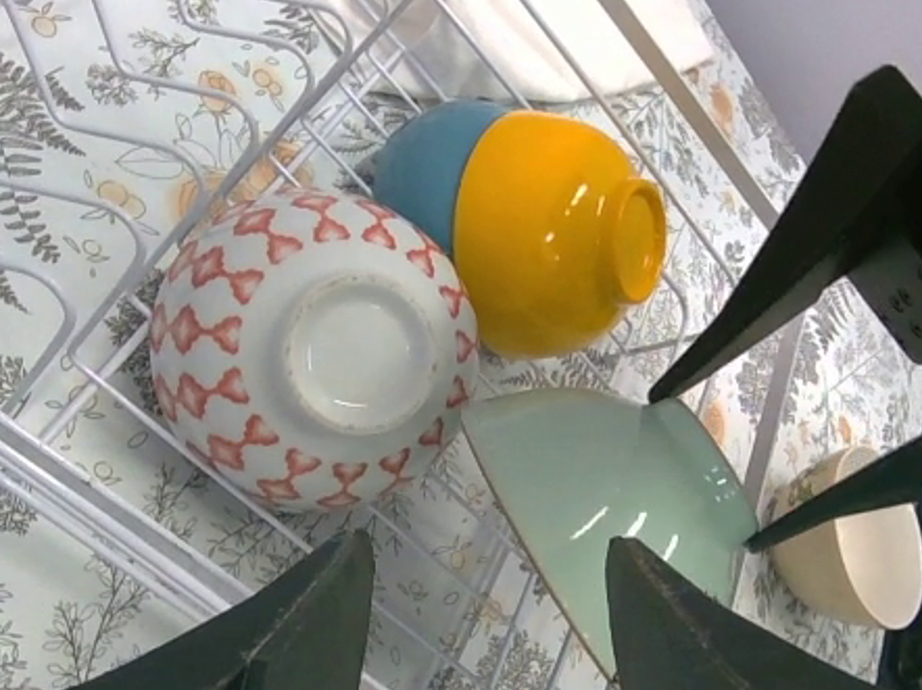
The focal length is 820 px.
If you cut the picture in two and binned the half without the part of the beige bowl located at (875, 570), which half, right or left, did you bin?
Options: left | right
left
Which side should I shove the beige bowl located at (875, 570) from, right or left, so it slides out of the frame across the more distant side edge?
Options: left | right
right
